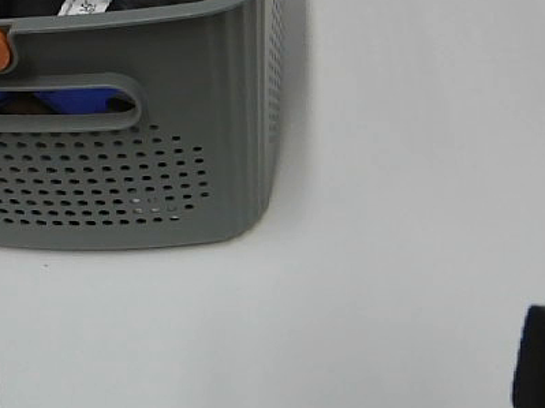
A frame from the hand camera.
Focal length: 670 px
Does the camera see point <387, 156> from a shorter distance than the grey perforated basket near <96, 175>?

no

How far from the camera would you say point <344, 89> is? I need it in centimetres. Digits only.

54.0

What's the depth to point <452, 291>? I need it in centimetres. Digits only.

42.0

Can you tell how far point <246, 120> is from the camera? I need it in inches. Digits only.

14.3

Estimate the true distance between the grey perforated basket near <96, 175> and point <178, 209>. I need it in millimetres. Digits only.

55

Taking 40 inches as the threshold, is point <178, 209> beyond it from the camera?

no

